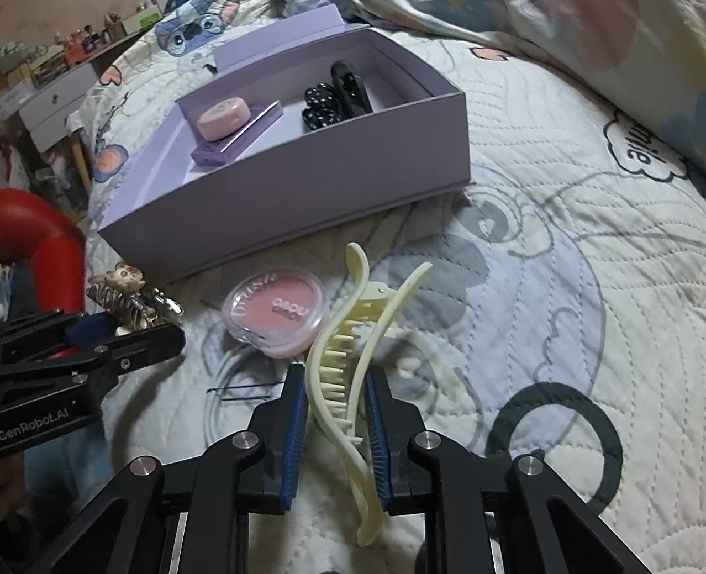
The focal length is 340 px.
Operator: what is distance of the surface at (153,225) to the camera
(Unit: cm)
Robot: 16.7
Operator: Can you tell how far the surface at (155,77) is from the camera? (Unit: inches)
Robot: 19.3
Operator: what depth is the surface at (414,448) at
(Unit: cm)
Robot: 7.5
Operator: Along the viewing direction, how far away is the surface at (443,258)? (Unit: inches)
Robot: 6.8
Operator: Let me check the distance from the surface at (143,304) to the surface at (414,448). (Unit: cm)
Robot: 15.8
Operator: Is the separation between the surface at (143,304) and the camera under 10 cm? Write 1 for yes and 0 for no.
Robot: 0
